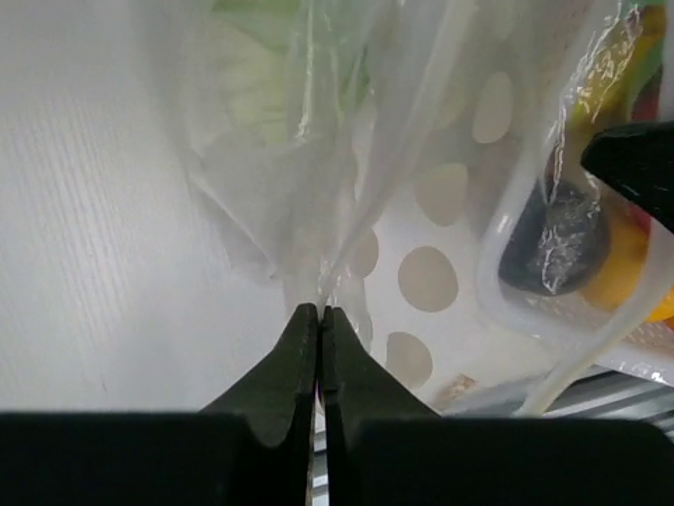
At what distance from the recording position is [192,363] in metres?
0.367

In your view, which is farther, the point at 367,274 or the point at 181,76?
the point at 367,274

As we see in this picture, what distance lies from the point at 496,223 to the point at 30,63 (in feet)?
0.839

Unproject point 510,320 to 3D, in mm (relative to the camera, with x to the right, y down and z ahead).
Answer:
(91, 35, 288)

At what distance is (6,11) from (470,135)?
26.2 cm

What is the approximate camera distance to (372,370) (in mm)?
97

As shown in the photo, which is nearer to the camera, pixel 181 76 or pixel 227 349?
pixel 181 76

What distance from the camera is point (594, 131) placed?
0.274 m

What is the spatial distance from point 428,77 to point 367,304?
6.08 inches

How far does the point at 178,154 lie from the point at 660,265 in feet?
0.820

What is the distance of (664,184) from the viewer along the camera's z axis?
0.161 metres

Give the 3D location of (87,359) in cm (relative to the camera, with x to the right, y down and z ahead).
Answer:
(-16.0, 6.8, 34.7)

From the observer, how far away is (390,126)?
13.31 inches

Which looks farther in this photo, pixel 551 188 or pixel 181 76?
pixel 181 76

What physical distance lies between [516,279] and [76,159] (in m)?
0.251

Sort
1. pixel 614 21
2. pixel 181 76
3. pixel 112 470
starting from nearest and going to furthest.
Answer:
pixel 112 470
pixel 614 21
pixel 181 76

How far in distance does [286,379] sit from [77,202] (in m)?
0.267

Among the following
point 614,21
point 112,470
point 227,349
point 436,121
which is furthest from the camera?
point 227,349

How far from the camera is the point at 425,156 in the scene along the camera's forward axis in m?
0.347

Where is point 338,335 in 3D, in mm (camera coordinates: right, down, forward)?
(0, 18, 116)

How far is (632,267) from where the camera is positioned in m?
0.310

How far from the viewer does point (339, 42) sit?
1.039 ft

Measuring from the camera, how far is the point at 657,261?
18.6cm
